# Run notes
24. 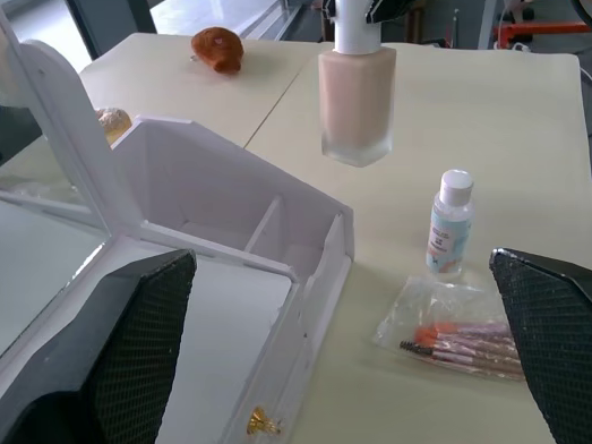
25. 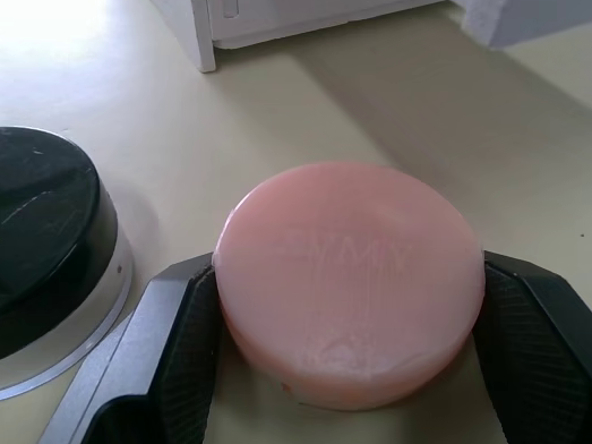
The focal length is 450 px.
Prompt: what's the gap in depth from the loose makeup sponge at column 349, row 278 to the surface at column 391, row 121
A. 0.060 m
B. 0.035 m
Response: A

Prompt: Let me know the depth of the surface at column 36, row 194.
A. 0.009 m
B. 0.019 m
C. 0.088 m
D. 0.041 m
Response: C

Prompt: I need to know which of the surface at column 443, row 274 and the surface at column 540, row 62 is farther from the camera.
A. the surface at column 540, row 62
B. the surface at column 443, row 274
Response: A

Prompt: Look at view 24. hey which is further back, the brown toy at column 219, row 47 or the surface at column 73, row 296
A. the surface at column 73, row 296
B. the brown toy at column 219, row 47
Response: B

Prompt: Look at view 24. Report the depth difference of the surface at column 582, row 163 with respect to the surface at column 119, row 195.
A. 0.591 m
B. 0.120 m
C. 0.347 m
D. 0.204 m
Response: D

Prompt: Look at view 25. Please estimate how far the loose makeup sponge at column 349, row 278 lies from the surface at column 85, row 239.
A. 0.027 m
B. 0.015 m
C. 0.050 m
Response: C

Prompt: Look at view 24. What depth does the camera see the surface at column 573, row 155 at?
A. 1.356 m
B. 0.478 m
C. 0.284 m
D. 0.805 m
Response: B

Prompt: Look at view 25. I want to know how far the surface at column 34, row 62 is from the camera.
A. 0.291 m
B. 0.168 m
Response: B

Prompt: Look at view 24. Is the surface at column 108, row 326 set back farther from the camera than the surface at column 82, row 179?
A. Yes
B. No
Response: B

